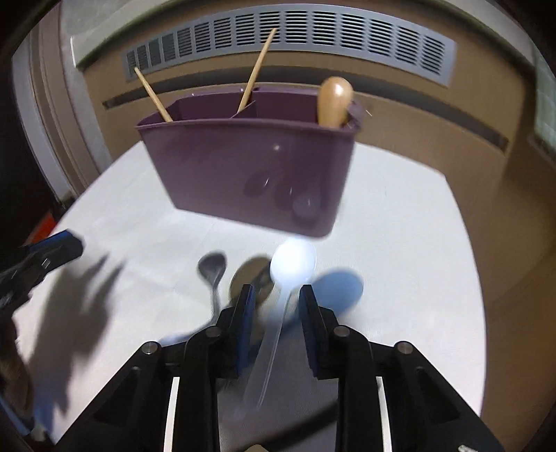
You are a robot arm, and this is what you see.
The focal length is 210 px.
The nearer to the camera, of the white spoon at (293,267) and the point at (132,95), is the white spoon at (293,267).
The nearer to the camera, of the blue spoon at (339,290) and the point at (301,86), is the blue spoon at (339,290).
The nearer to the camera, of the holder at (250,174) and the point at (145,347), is the point at (145,347).
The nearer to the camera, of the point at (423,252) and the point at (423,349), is the point at (423,349).
